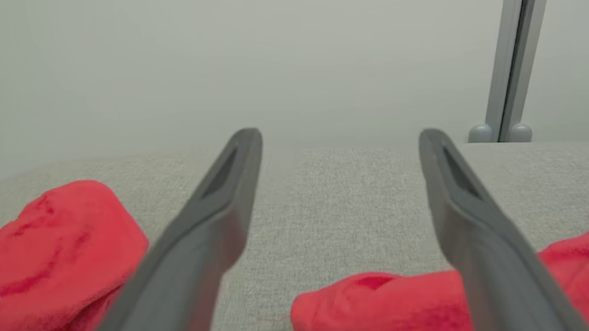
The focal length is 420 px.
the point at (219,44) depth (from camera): 0.68 m
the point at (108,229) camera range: 0.30 m
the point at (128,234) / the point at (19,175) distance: 0.26 m
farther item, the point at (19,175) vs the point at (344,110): the point at (344,110)
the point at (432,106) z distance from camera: 0.69 m
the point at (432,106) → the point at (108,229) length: 0.55 m
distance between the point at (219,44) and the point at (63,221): 0.45 m
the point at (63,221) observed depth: 0.29 m
